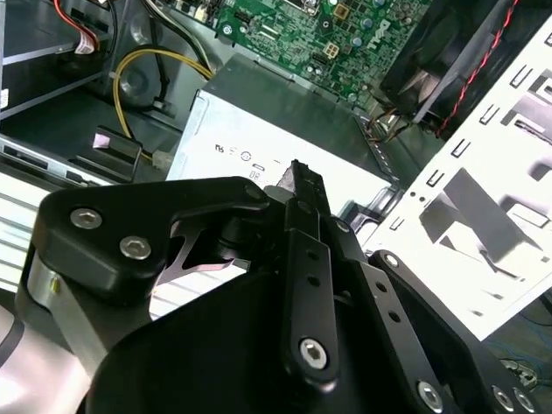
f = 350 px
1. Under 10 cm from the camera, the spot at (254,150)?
No.
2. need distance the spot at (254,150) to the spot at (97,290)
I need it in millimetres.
Approximately 154 mm.
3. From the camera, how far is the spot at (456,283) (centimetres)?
Approximately 47.9 cm.
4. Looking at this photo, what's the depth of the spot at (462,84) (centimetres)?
Approximately 18.8 cm.
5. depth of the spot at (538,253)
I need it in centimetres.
Approximately 26.5 cm.
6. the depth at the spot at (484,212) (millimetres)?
Approximately 316 mm.
